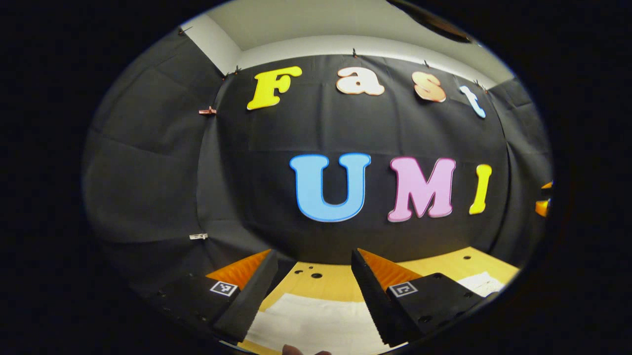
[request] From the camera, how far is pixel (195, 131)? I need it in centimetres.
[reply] roughly 56.4 centimetres
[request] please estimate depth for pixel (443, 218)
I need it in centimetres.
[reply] roughly 58.5 centimetres
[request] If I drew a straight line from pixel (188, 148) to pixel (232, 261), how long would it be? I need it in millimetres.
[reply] roughly 688 millimetres
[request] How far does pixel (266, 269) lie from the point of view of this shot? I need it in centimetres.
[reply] roughly 10.3 centimetres
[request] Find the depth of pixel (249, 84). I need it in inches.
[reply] roughly 24.8 inches
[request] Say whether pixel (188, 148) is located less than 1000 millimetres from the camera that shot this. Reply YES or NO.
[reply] YES
